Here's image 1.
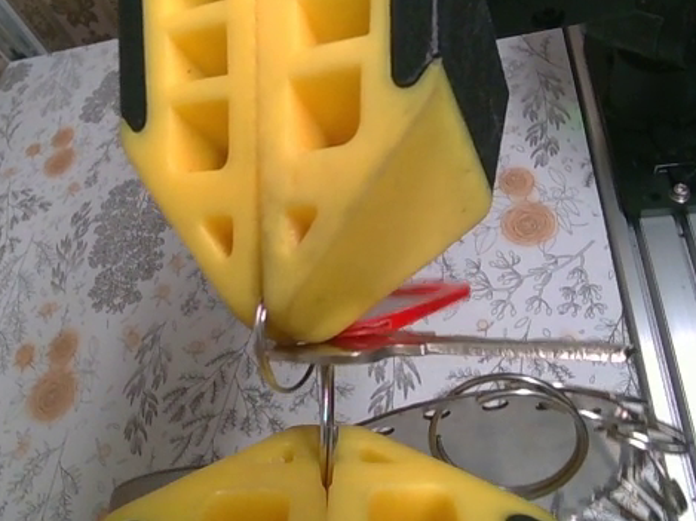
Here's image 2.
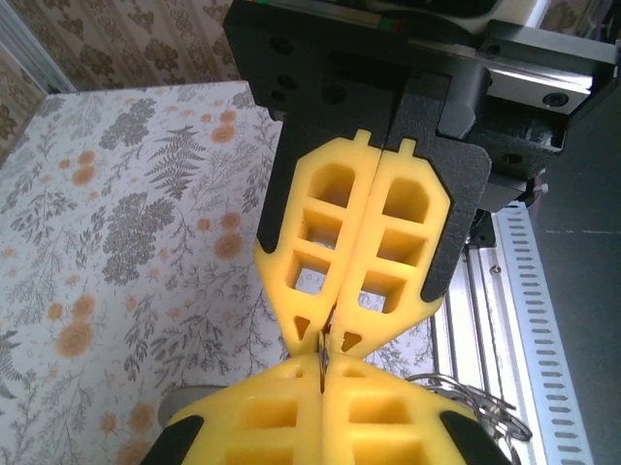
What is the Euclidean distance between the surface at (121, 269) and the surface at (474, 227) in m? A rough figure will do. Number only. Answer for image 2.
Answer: 0.47
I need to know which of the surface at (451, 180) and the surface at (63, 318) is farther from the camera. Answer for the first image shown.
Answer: surface at (63, 318)
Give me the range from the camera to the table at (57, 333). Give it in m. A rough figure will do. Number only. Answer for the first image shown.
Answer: 0.49
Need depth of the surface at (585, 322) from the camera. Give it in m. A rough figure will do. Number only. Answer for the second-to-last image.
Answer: 0.39
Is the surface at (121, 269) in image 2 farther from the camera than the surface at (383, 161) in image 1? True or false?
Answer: true
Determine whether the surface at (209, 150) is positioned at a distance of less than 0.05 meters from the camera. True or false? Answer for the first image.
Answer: false
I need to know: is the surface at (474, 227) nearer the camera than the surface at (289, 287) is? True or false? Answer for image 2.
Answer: false
